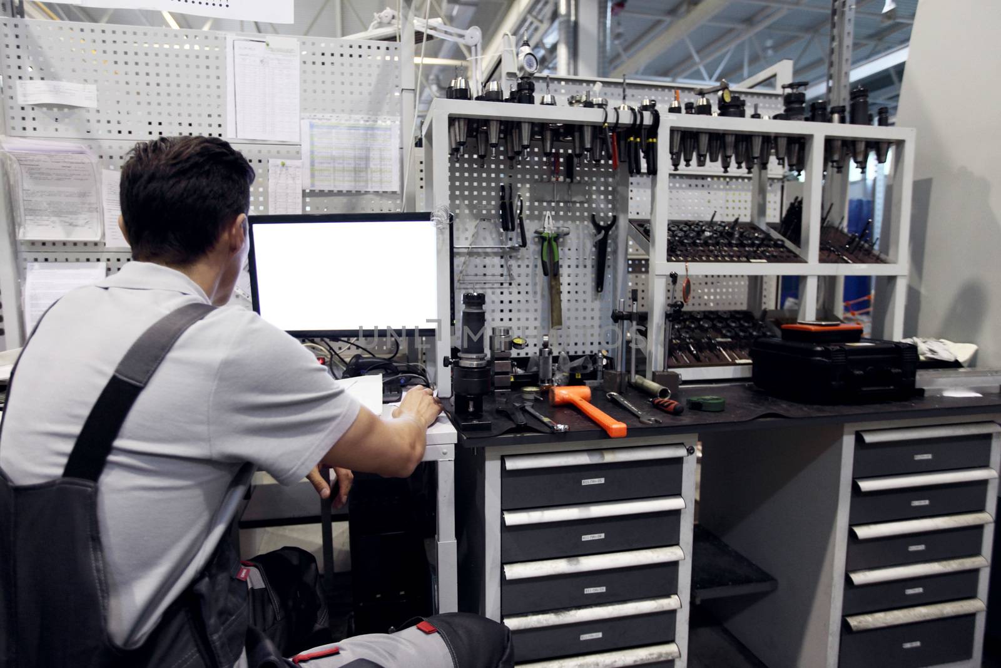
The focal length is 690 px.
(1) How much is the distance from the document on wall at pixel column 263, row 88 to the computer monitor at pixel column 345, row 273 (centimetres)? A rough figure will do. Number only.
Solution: 59
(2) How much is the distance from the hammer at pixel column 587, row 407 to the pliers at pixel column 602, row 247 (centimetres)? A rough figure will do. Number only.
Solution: 64
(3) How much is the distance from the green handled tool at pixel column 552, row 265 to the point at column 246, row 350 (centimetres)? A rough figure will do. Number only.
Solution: 115
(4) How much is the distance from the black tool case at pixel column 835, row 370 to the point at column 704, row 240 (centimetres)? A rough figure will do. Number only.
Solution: 53
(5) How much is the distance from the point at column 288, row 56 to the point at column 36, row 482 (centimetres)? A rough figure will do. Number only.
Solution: 138
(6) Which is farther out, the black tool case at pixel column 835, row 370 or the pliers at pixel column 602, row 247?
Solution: pliers
